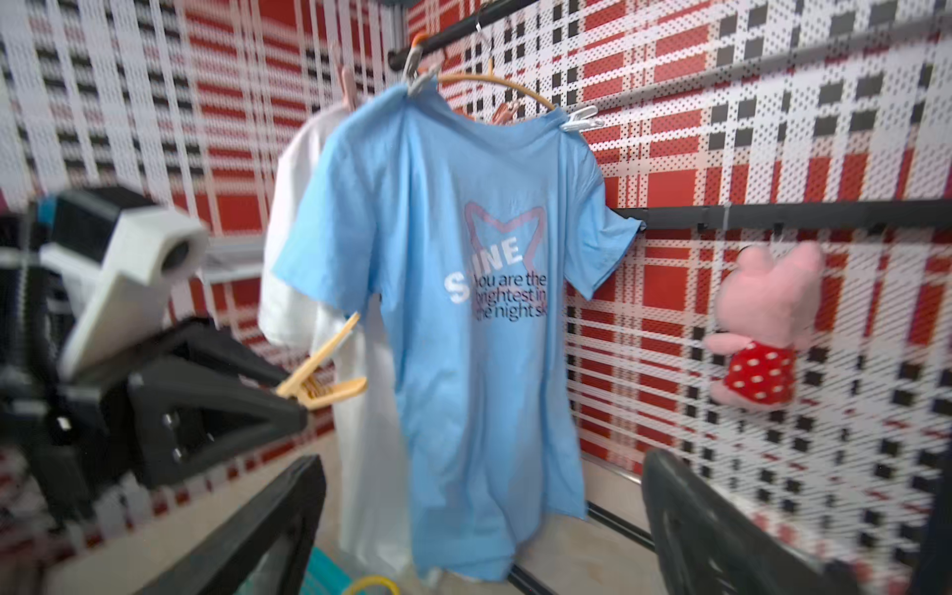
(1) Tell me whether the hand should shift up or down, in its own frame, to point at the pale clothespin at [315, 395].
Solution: down
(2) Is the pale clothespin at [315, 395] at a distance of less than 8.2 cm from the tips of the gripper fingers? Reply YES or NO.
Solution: NO
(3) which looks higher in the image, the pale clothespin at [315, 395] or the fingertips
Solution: the pale clothespin at [315, 395]
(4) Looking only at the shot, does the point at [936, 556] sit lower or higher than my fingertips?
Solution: lower
